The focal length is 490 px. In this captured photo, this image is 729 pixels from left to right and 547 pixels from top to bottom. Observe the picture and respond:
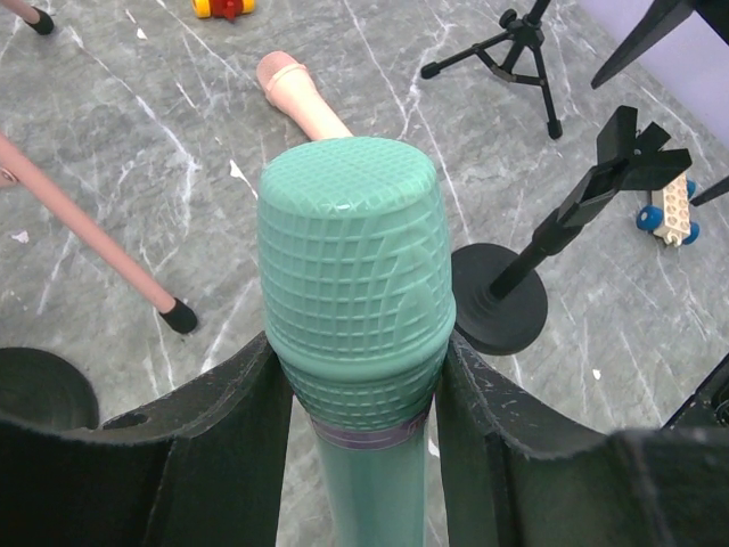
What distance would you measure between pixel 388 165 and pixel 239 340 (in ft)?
1.063

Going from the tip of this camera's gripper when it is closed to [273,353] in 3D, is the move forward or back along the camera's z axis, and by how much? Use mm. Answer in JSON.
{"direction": "back", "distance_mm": 33}

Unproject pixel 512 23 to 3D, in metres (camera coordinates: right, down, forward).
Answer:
(0.164, -0.277, 0.536)

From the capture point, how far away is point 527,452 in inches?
2.24

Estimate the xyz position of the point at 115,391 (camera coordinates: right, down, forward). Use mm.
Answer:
(-179, 85, 361)

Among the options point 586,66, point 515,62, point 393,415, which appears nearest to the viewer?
point 393,415

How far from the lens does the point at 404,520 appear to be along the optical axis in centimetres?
15.1

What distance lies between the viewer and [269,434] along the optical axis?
0.109 meters

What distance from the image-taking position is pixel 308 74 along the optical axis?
49.0 centimetres

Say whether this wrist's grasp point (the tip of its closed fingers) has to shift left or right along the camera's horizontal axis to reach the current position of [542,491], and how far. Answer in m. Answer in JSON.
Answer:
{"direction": "right", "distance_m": 0.017}

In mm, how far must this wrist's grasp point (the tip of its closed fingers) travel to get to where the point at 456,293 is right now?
299

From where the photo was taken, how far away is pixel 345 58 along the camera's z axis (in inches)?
22.32

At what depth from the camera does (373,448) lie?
126 millimetres

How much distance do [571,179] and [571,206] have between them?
32.5 cm

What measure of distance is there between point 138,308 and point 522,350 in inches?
12.85

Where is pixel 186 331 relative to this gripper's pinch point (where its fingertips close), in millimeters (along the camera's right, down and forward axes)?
(-138, 26, 234)

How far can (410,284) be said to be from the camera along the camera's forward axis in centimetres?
9.6

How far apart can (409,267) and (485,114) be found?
1.742 ft

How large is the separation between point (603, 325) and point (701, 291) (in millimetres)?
147

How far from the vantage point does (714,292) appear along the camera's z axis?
521 mm

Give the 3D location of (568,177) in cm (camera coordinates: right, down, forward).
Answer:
(23.6, -11.1, 55.4)

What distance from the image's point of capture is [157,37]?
0.523 metres

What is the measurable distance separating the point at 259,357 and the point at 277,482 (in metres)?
0.032

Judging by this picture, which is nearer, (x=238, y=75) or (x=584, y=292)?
(x=584, y=292)

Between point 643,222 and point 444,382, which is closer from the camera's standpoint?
point 444,382

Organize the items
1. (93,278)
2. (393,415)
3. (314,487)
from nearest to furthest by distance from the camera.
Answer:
1. (393,415)
2. (314,487)
3. (93,278)

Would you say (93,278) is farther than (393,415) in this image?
Yes
